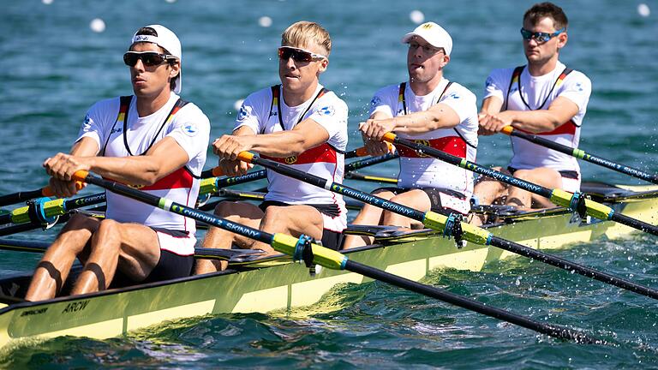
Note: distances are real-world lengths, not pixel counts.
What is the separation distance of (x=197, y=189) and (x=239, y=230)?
19.5 inches

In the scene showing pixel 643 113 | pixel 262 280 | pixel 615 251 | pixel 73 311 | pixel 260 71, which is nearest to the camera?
pixel 73 311

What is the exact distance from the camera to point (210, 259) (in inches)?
495

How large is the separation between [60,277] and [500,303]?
170 inches

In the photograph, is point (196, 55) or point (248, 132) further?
point (196, 55)

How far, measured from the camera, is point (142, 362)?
10.8 meters

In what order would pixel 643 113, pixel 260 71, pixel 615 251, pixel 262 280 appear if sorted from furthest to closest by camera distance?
pixel 260 71, pixel 643 113, pixel 615 251, pixel 262 280

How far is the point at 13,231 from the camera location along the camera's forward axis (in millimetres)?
14266

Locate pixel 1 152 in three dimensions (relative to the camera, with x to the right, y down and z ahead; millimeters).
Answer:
(-4050, -408, 25016)

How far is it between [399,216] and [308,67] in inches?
90.5

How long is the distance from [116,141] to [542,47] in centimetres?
679

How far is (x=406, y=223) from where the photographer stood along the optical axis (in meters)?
15.2

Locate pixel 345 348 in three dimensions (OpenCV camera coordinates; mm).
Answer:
(98, 958, 11875)

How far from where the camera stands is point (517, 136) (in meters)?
16.9

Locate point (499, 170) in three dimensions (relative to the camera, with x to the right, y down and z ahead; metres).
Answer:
(1.46, -0.12, 17.30)

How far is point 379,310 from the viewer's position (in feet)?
44.6

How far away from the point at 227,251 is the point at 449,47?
340 centimetres

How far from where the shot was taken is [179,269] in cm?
1177

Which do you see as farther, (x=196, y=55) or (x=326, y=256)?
(x=196, y=55)

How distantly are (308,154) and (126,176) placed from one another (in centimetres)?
287

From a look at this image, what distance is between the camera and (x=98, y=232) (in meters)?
10.9

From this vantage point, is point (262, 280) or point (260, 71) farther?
point (260, 71)

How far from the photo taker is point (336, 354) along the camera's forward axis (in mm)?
11648
